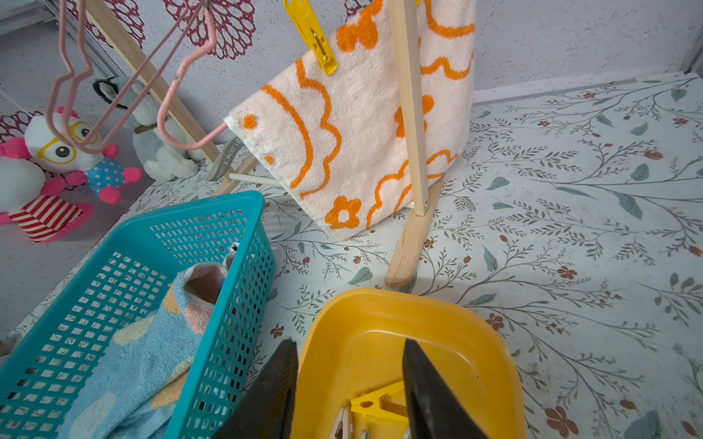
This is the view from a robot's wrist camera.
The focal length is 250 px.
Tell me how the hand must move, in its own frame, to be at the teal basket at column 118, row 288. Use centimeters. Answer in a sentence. It's 33.1 centimetres left, 15.6 centimetres down and 20.3 centimetres forward in the gripper's frame.
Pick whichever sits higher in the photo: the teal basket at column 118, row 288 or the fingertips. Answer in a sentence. In the photo, the teal basket at column 118, row 288 appears higher than the fingertips.
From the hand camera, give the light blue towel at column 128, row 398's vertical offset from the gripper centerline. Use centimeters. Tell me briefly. 14.5 centimetres down in the wrist view.
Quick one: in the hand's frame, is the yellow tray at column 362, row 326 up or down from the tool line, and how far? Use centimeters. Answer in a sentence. The gripper's vertical error to the yellow tray at column 362, row 326, expressed in its own frame, is 13.2 centimetres down.
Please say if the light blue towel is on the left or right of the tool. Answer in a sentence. For the light blue towel, it's left.
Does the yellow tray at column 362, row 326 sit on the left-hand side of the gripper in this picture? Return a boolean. false
